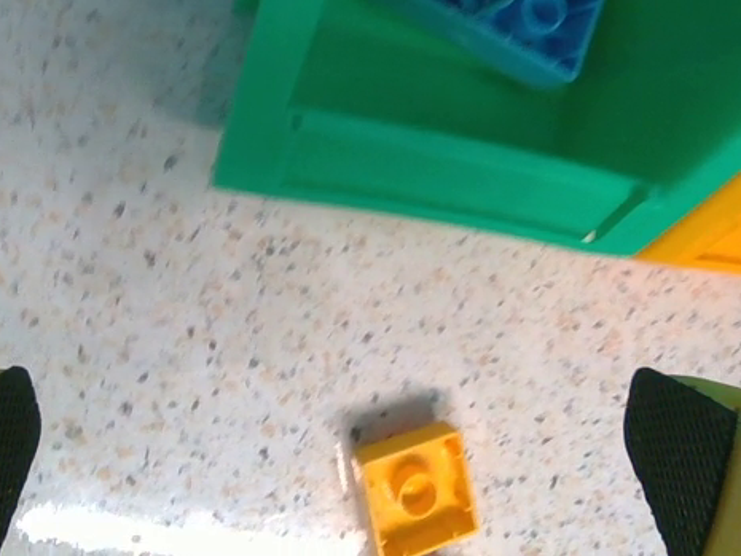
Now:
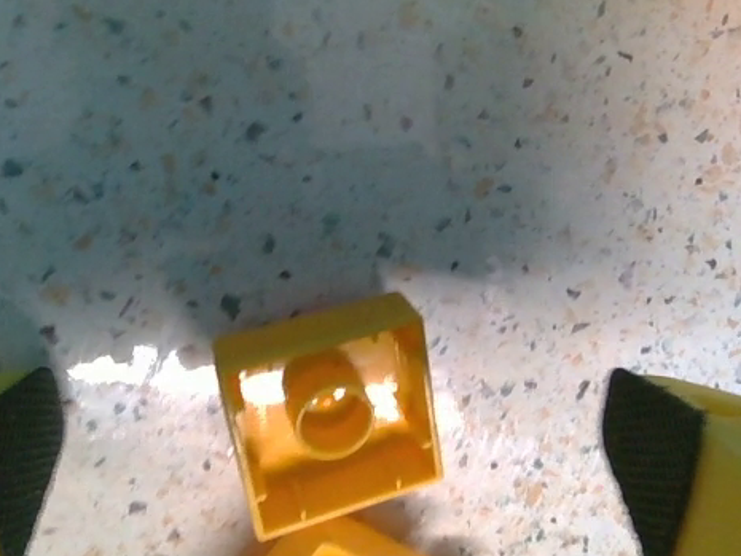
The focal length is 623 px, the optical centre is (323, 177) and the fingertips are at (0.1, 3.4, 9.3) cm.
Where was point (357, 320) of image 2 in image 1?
[426, 435]
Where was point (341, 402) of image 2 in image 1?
[419, 487]
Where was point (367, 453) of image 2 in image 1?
[434, 519]
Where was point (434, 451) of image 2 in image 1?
[472, 514]
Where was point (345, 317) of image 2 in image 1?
[419, 436]
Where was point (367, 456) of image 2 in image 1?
[434, 523]
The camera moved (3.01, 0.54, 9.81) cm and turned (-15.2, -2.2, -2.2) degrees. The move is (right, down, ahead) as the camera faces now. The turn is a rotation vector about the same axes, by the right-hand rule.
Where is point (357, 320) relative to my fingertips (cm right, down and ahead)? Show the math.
Match in image 1: (426, 435)
Lens distortion: small
Corrected for the turn = (426, 435) rotated by (15.2, 2.2, 2.2) degrees = (436, 262)
Parallax in x = 436 - 357 = 79 px
Pixels from centre = 436 - 323 = 113 px
Depth = (focal length × move right - pixels from centre × move ahead) / parallax = (623 × 3.01 - 113 × 9.81) / 79 = (1875.23 - 1108.53) / 79 = 766.7 / 79 = 9.7 cm
Right of the camera = (x - centre x) × depth / focal length = (357 - 323) × 9.7 / 623 = 0.5 cm
Down from the camera = (y - centre y) × depth / focal length = (320 - 177) × 9.7 / 623 = 2.2 cm
Offset = (right, down, depth) - fingertips = (0.5, 2.2, 9.7) - (0.1, 3.4, 9.3) = (0.4, -1.2, 0.4) cm
If I closed now, would that point be between the fingertips? maybe
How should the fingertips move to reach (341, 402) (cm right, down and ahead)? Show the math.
Match in image 1: (419, 487)
Lens distortion: small
Corrected for the turn = (419, 487) rotated by (15.2, 2.2, 2.2) degrees = (426, 306)
Parallax in y = 306 - 402 = -96 px
Pixels from centre = 306 - 177 = 129 px
Depth = (focal length × move down - pixels from centre × move ahead) / parallax = (623 × 0.54 - 129 × 9.81) / (-96) = (336.42 - 1265.49) / (-96) = -929.07 / (-96) = 9.7 cm
Right of the camera = (x - centre x) × depth / focal length = (341 - 323) × 9.7 / 623 = 0.3 cm
Down from the camera = (y - centre y) × depth / focal length = (402 - 177) × 9.7 / 623 = 3.5 cm
Offset = (right, down, depth) - fingertips = (0.3, 3.5, 9.7) - (0.1, 3.4, 9.3) = (0.2, 0.1, 0.4) cm
If I closed now, would that point be between the fingertips? yes
